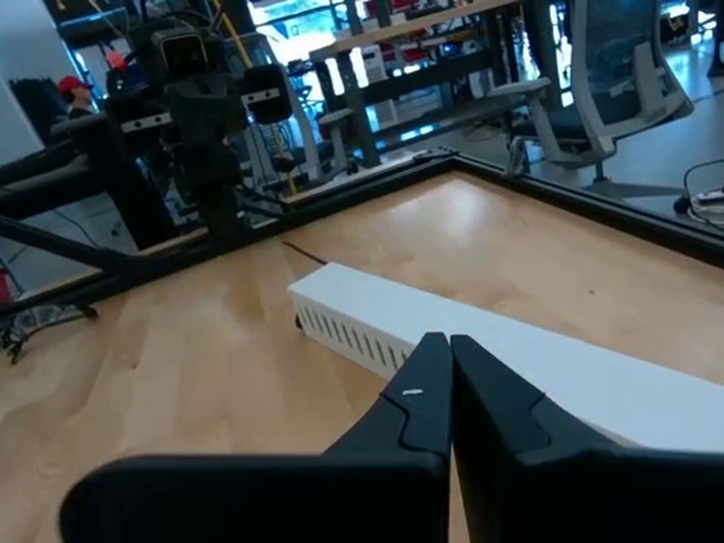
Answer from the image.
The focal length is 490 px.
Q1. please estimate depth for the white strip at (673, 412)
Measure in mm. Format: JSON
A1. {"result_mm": 208}

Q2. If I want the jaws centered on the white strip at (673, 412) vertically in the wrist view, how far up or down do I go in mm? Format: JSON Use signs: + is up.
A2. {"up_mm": -73}

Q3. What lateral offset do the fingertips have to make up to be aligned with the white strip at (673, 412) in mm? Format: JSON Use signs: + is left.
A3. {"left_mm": -108}

